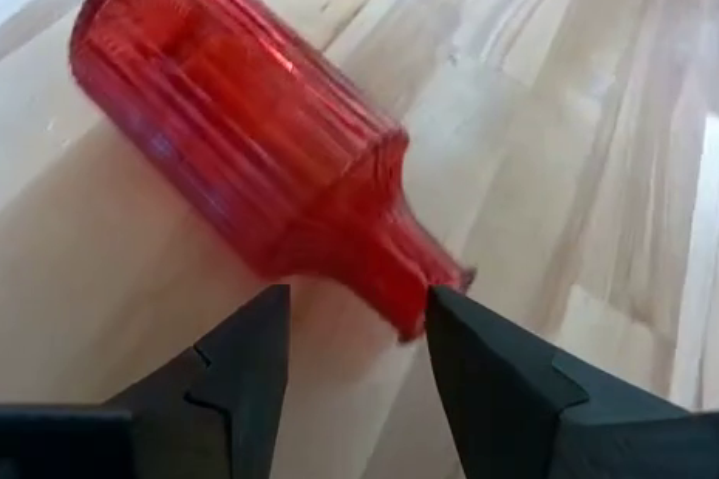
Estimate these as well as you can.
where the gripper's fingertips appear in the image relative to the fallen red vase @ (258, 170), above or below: below
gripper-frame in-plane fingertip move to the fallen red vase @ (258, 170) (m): left 0.025; up 0.025
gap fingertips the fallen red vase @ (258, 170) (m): 0.043
